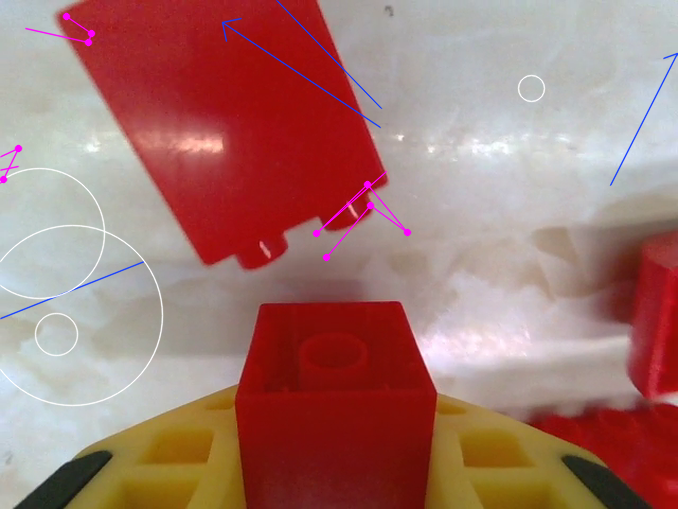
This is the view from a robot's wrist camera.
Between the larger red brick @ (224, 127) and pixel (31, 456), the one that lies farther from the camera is pixel (31, 456).
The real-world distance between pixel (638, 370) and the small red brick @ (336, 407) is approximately 79 mm.
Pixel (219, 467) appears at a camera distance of 60 mm.
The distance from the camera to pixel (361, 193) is 63 mm.
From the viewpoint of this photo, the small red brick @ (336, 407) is 61 mm away.
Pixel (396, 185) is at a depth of 95 mm.
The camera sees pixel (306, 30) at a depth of 55 mm.
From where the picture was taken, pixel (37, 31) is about 79 mm away.
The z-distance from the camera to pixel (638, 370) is 96 mm.
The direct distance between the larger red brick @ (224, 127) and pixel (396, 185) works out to 47 mm.
